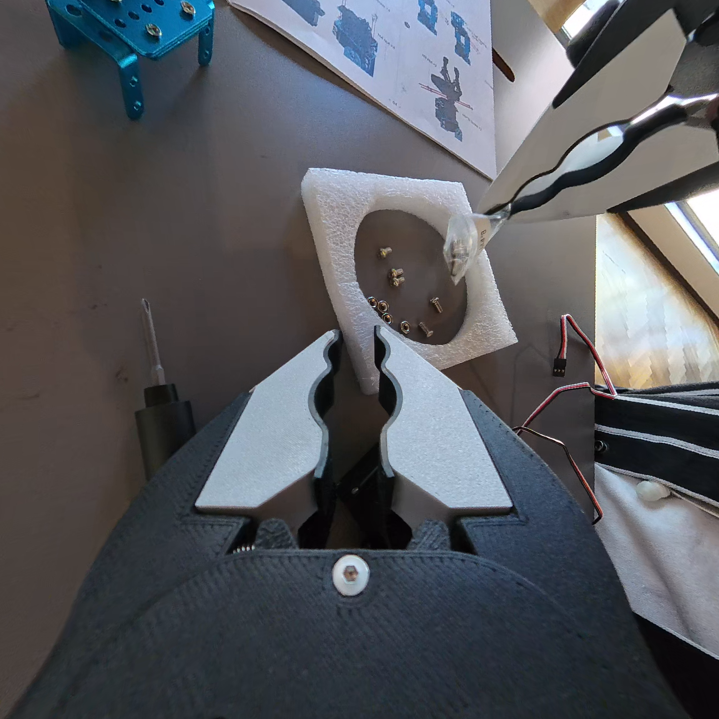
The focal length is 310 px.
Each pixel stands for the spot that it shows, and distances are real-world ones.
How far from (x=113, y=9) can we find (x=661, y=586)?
384 millimetres

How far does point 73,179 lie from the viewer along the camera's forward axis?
0.380 feet

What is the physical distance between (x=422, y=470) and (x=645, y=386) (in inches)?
145.37

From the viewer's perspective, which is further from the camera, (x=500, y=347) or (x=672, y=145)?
(x=500, y=347)

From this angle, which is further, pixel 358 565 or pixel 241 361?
pixel 241 361

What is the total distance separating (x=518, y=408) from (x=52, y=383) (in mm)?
241

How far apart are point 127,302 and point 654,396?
362 millimetres

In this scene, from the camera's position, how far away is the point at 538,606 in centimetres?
4.6

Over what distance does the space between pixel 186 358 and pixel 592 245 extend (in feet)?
1.281

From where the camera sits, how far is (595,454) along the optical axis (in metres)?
0.254

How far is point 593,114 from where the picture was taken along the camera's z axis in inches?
5.47

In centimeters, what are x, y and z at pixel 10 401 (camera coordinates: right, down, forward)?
(-10.9, 1.3, 9.7)

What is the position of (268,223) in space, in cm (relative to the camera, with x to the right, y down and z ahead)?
(-4.5, -6.6, 15.1)

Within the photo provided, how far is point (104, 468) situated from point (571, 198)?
0.241 metres

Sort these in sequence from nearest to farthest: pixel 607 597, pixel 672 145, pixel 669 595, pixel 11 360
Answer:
pixel 607 597
pixel 11 360
pixel 672 145
pixel 669 595

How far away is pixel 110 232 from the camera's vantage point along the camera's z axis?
0.118 m

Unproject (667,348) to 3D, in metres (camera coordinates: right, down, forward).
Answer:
(3.121, -0.109, 3.136)

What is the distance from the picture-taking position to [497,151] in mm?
269

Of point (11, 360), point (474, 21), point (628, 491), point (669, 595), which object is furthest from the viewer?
point (474, 21)

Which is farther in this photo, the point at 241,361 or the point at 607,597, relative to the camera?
the point at 241,361

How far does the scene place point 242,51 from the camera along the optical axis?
16.3 cm

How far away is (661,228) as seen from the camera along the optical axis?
3.231 m

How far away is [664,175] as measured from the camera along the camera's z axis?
14.4 centimetres
